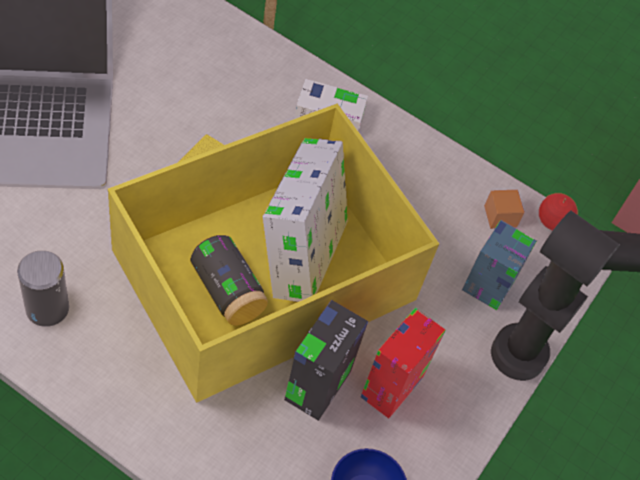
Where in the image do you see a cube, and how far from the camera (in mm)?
(504, 207), 1793 mm

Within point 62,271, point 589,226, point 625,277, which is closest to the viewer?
point 589,226

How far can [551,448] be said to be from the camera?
250.0cm

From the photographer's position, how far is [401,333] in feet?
4.950

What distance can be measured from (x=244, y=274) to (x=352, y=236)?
0.236 m

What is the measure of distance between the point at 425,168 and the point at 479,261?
273mm

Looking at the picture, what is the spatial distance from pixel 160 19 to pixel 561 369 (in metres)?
1.318

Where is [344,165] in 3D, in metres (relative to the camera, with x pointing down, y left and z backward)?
(-0.124, -0.041, -1.760)

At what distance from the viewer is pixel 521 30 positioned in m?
3.252

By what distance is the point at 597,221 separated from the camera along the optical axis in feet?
9.468

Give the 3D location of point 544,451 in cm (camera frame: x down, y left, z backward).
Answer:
(49.8, -52.8, -249.3)

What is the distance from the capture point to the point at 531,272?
70.35 inches

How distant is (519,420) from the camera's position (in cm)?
252.9

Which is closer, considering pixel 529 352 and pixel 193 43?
pixel 529 352

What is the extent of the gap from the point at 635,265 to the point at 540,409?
1234 millimetres

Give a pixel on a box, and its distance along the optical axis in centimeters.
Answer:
(306, 219), 152.7 centimeters

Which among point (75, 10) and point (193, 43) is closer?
point (75, 10)

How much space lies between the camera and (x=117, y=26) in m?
1.969

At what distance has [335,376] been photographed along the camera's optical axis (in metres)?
1.489
